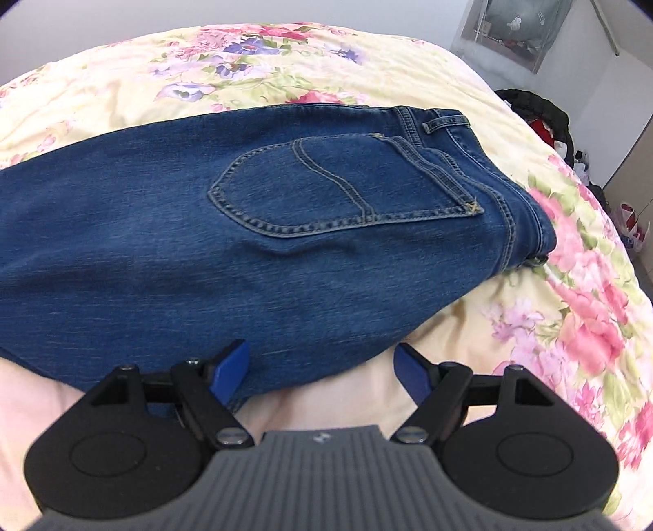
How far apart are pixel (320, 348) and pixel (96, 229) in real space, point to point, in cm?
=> about 18.9cm
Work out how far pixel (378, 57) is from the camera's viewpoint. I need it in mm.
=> about 497mm
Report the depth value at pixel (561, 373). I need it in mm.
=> about 174mm
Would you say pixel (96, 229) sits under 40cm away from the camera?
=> yes
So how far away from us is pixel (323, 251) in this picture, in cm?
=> about 18.4cm
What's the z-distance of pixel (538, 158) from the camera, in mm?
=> about 367mm
